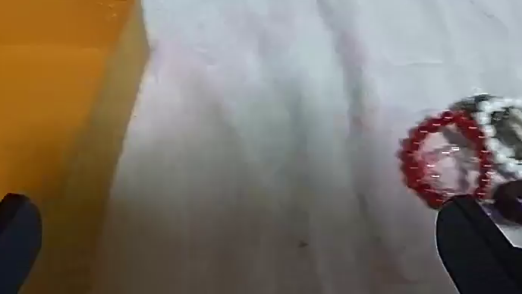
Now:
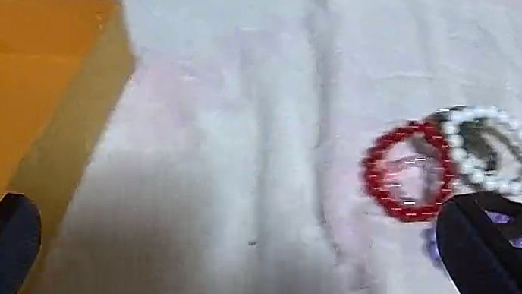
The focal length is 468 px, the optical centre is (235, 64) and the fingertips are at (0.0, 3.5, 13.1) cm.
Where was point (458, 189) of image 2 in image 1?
[494, 179]
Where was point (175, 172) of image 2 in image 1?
[208, 167]
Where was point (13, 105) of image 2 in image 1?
[19, 101]
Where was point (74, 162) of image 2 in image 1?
[104, 161]
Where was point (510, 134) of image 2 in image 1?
out of view
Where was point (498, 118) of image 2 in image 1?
out of view
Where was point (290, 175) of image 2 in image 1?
[329, 168]
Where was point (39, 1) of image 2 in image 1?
out of view
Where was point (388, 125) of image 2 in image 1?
[420, 115]
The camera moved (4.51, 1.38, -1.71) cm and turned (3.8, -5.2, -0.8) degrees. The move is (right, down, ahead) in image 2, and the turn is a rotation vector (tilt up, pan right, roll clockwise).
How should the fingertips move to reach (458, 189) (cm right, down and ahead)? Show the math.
Same point in image 1: (494, 179)
Lens distortion: too large to triangulate
Estimated depth ≈ 25.0 cm
Right of the camera ≈ 13.3 cm
Down from the camera ≈ 7.4 cm
From the fingertips = (right, down, depth) − fingertips = (13.3, 7.4, 25.0) − (0.0, 3.5, 13.1) = (13.3, 3.9, 11.9) cm
Would closing now pinch that exact spot? no
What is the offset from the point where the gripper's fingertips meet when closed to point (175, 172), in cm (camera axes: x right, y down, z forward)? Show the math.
Same point in image 1: (208, 167)
Lens distortion: small
Without the rotation = (208, 167) rotated by (-3.8, 5.2, 0.8) degrees = (249, 200)
Disparity in x = 249 − 175 = 74 px
Pixels from centre = 249 − 235 = 14 px
Depth = (focal length × move right − pixels from centre × move ahead) / disparity = (468 × 4.51 − 14 × (-1.71)) / 74 = (2110.68 − (-23.94)) / 74 = 2134.62 / 74 = 28.8 cm
Right of the camera = (x − centre x) × depth / focal length = (175 − 235) × 28.8 / 468 = -3.7 cm
Down from the camera = (y − centre y) × depth / focal length = (172 − 64) × 28.8 / 468 = 6.6 cm
From the fingertips = (right, down, depth) − fingertips = (-3.7, 6.6, 28.8) − (0.0, 3.5, 13.1) = (-3.7, 3.1, 15.7) cm
Would closing now pinch that exact spot? no
